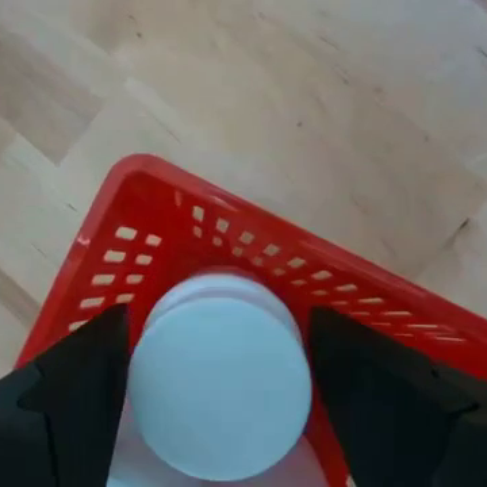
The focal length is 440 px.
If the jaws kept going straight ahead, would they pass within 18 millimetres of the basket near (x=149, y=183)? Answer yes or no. No.
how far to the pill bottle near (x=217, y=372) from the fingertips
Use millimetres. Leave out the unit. 28
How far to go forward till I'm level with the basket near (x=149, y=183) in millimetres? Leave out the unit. 7
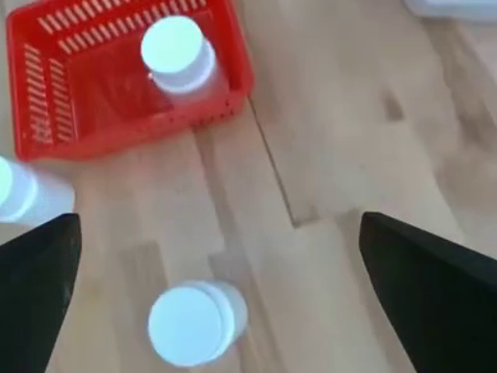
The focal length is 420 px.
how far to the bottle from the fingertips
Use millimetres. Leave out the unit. 102
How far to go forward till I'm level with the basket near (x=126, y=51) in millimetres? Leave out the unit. 236
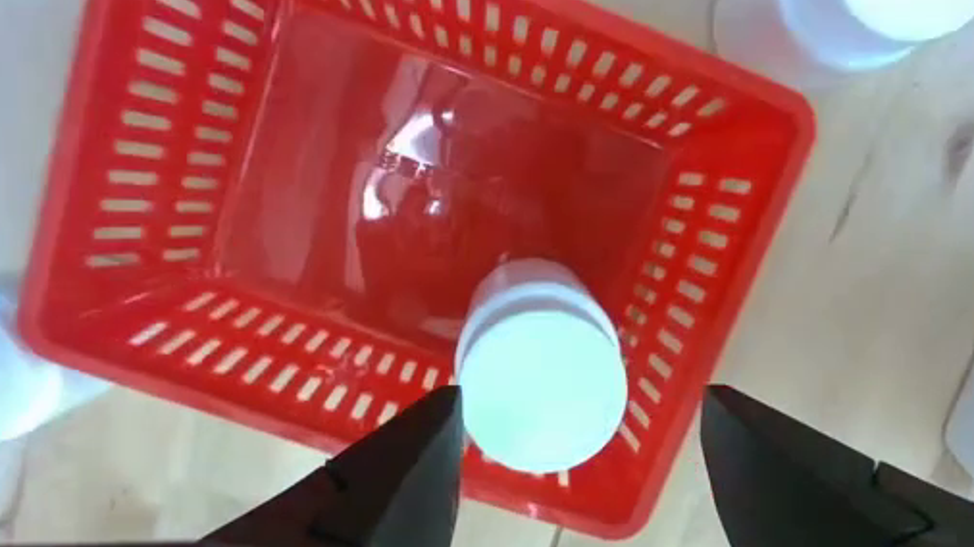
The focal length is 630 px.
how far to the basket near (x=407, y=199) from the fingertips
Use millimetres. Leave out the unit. 111
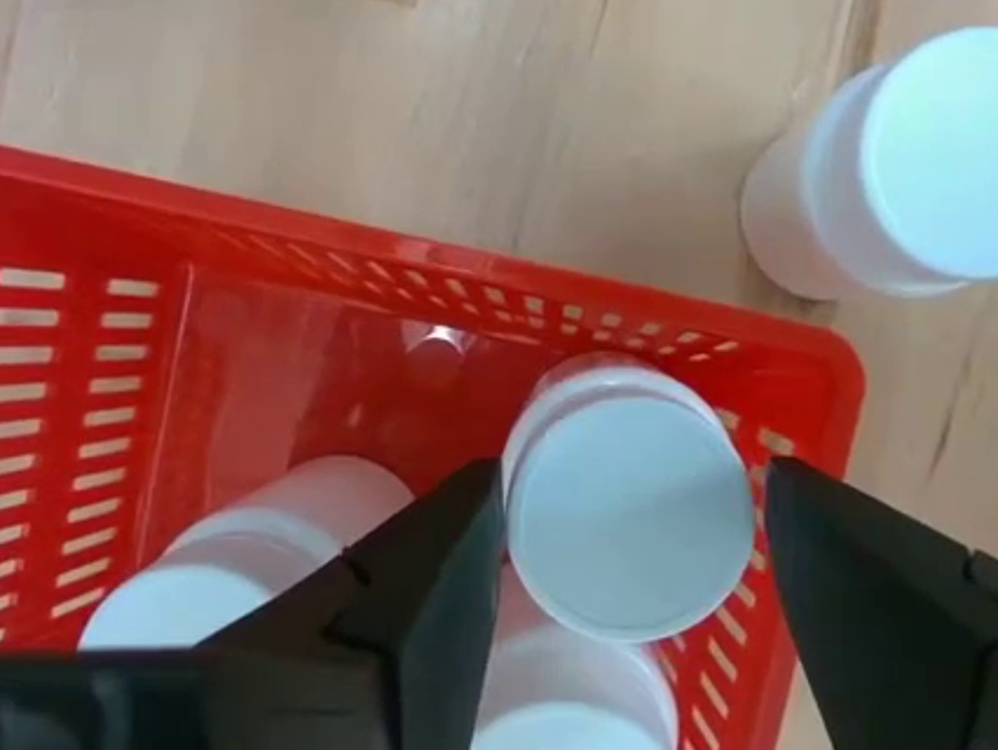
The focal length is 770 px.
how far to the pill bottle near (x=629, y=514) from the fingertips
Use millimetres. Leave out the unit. 5
